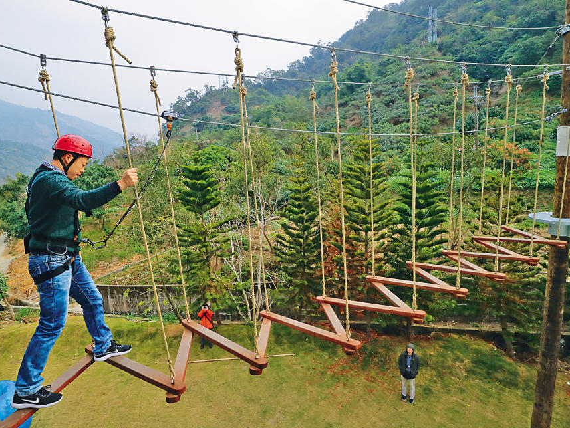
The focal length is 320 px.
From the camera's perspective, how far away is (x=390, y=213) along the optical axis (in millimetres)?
8575

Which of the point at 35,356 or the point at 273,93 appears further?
the point at 273,93

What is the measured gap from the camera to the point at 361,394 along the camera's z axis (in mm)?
6606

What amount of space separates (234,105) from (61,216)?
50164 millimetres

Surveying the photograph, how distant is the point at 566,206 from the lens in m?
3.82

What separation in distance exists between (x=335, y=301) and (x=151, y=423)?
15.5ft

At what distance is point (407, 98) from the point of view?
27394 mm

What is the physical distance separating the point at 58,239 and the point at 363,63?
38103 millimetres

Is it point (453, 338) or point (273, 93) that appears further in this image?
point (273, 93)

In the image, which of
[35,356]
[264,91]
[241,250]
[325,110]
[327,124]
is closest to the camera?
[35,356]

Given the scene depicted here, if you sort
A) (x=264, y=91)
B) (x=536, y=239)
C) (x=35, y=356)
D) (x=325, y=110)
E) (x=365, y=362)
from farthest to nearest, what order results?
(x=264, y=91) > (x=325, y=110) > (x=365, y=362) > (x=536, y=239) > (x=35, y=356)

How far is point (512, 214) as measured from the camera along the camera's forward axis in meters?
8.68

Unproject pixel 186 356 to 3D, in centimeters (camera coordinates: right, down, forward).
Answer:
(-68, 97, 217)

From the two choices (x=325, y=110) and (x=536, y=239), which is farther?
(x=325, y=110)

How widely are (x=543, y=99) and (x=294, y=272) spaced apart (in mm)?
6437

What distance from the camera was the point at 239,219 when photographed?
1086cm

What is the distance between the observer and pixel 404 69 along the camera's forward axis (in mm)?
28290

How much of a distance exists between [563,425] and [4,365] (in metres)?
11.1

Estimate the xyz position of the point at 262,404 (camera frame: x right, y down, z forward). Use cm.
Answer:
(-43, 365, 616)

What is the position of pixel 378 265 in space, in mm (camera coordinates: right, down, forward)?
(2488, 1367, 8751)

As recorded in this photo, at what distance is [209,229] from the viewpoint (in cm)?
889

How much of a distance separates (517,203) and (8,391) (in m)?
11.2

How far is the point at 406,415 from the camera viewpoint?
19.8 ft
